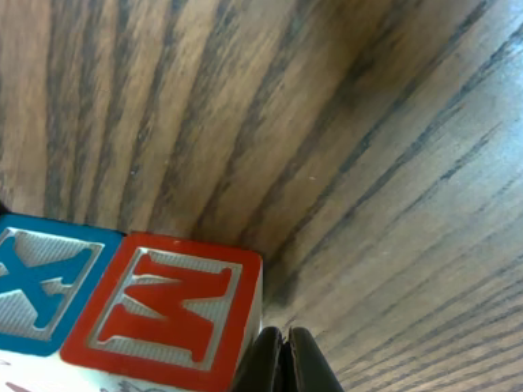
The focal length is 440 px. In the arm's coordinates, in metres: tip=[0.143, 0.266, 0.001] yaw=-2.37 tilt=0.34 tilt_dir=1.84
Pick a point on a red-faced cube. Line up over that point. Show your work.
Red-faced cube: pixel (168, 325)
Where the gripper would land: (288, 306)
Error right in the image: about -0.019 m
Error up in the image: about 0.019 m, after correcting for the viewing angle (in raw pixels, the point is below the landing spot)
Image right, in the arm's axes = (cos(yaw), sin(yaw)) = (cos(-2.37), sin(-2.37)) = (-0.717, -0.697)
Image up, in the arm's axes = (-sin(yaw), cos(yaw)) = (0.697, -0.717)
Move = error right * image right + error up * image up = -0.019 * (-0.717, -0.697) + 0.019 * (0.697, -0.717) = (0.027, 0.000) m
New position = tip + move = (0.143, 0.266) + (0.027, 0.000) = (0.170, 0.266) m
Length of the move = sqrt(0.027^2 + 0.000^2) = 0.027 m
Lined up already (within 0.02 m)? 0.027 >= 0.02, so no
